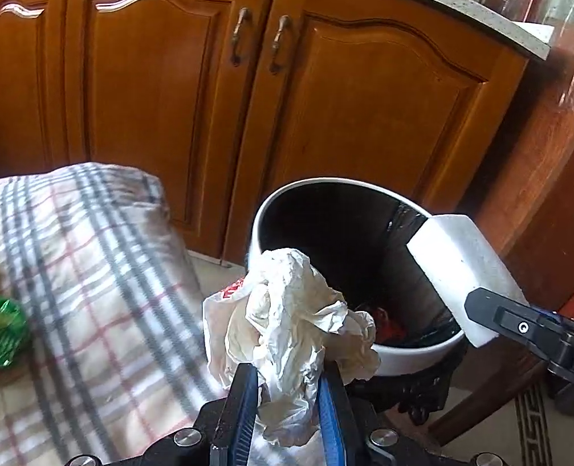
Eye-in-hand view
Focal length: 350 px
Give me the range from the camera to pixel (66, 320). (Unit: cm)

19.0 cm

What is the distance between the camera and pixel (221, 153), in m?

0.704 m

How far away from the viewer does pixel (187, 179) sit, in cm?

75.8 cm

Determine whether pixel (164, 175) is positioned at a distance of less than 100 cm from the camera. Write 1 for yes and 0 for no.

1

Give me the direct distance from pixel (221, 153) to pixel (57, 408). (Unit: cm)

61.4 cm

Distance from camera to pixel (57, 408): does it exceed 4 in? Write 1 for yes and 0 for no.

1

